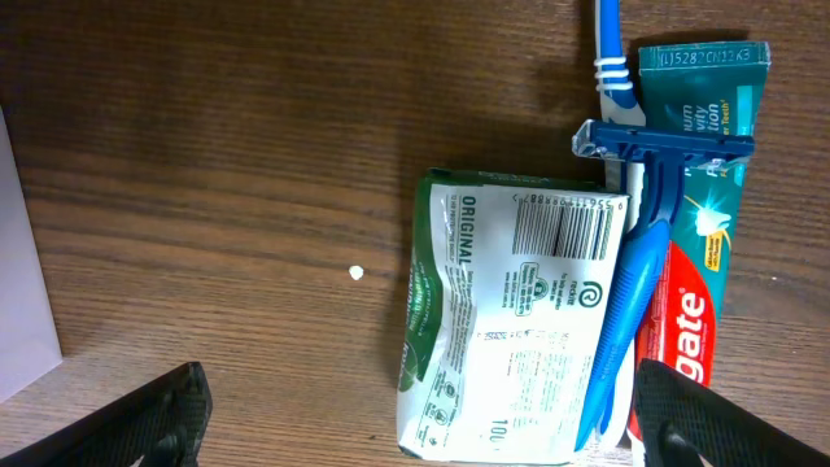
<question>In 3D, how far are the fingertips from the toothpaste tube at <702, 78>? Answer in a sentence.</question>
<answer>Right now, the toothpaste tube at <702, 78> is 11.6 centimeters from the gripper tips.</answer>
<question>In 3D, how far are the fingertips from the blue razor at <669, 151>? Answer in a sentence.</question>
<answer>Right now, the blue razor at <669, 151> is 8.8 centimeters from the gripper tips.</answer>
